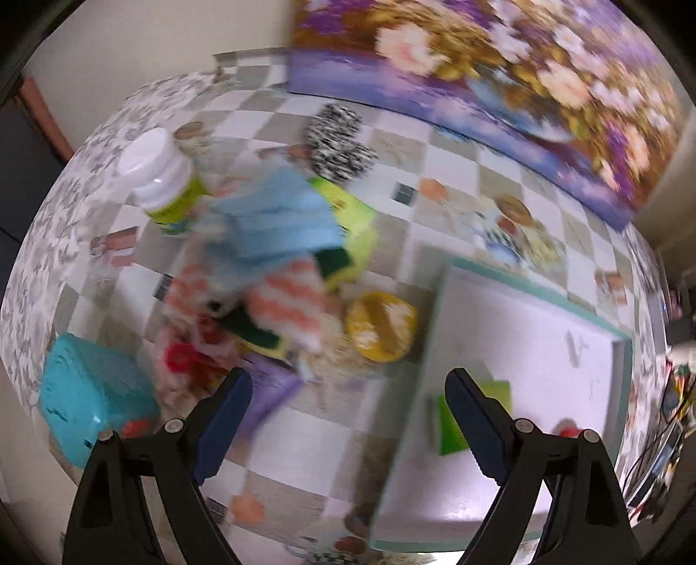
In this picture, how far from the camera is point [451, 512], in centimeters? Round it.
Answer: 16 cm.
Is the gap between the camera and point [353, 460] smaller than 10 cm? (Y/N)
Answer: N.
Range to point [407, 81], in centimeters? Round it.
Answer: 25 cm.
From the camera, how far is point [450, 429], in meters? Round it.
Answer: 0.16 m.
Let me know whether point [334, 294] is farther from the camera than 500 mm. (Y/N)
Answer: N.
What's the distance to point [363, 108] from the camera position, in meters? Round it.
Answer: 0.29 m.
